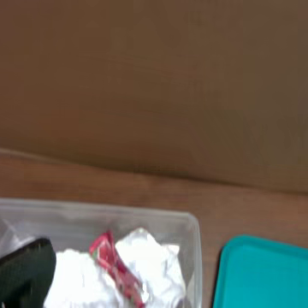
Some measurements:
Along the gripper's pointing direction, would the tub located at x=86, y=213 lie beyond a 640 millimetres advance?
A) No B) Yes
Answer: A)
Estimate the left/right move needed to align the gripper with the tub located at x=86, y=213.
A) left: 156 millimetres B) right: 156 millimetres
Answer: A)
